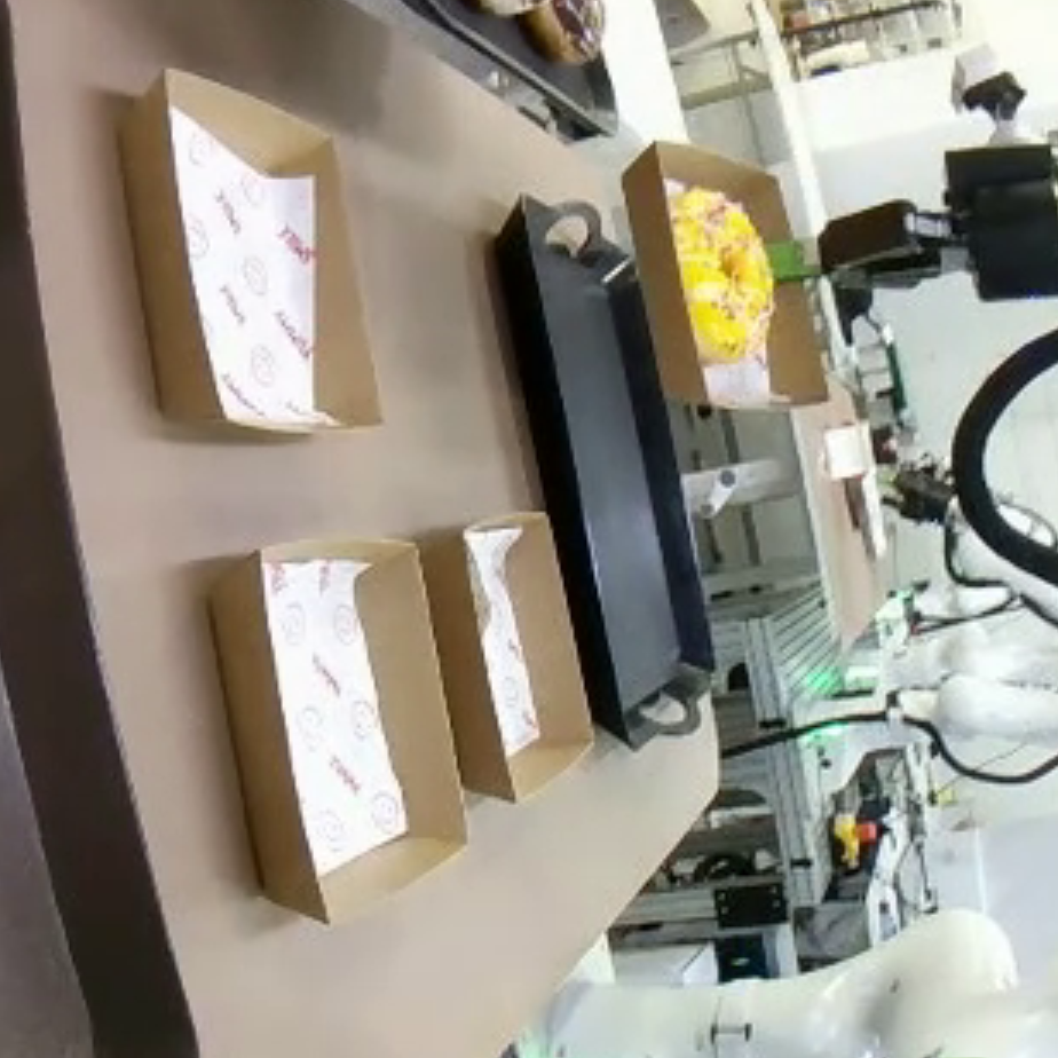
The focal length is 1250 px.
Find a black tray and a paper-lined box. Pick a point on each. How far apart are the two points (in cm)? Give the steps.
Black tray: pixel (585, 310), depth: about 93.6 cm
Paper-lined box: pixel (242, 235), depth: about 50.5 cm
Offset in the image plane: about 18.2 cm
Depth offset = 93.6 - 50.5 = 43.1 cm
Straight-line distance = sqrt(offset in the image plane^2 + depth offset^2) = sqrt(18.2^2 + 43.1^2) = 46.8 cm
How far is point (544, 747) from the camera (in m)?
0.741
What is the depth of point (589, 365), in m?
0.927
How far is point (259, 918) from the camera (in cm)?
45.7
